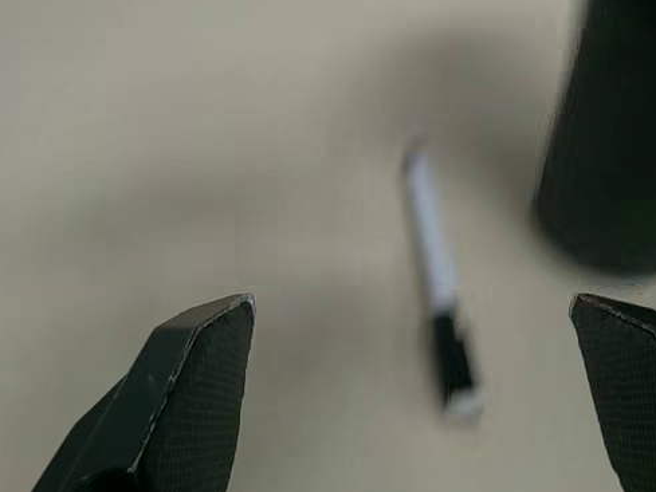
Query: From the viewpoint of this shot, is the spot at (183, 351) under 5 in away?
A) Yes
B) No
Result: A)
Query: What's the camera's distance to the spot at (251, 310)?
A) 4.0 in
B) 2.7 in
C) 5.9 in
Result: A)
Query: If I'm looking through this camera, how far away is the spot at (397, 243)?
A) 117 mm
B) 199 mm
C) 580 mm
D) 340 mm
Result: B)
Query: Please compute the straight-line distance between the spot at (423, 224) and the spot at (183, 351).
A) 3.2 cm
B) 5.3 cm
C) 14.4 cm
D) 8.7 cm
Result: C)
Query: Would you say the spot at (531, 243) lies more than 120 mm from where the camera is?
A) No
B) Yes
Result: B)
